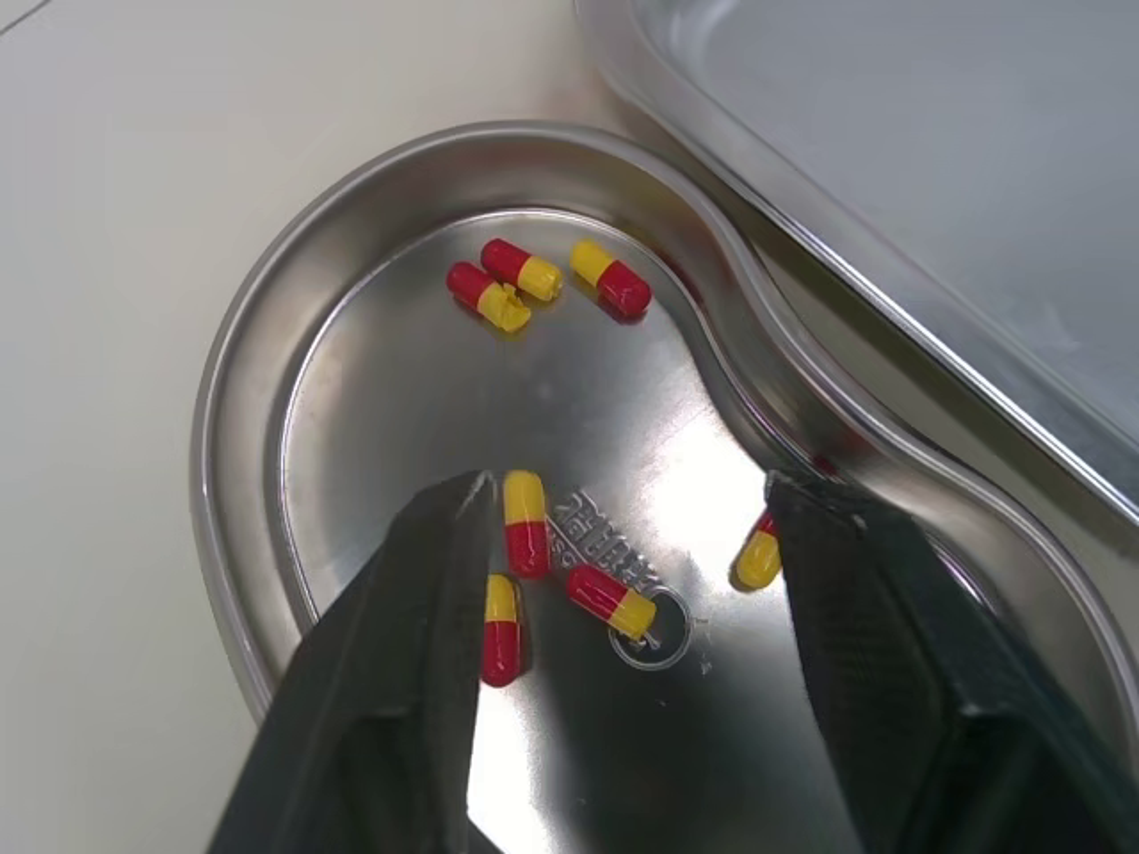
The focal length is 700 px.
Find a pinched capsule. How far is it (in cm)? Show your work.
Pixel: (511, 265)
Opposite edges: (482, 250), (559, 288)
Apparent span = √((559 − 482)² + (288 − 250)²) = 86 px
True span ≈ 1.9 cm
Depth = focal length × true span / apparent span = 700 × 1.9 / 86 = 15.5 cm
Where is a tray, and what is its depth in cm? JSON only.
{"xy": [353, 390], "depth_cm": 15.1}
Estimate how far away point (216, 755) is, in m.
0.131
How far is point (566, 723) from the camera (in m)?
0.129
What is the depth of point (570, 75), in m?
0.173
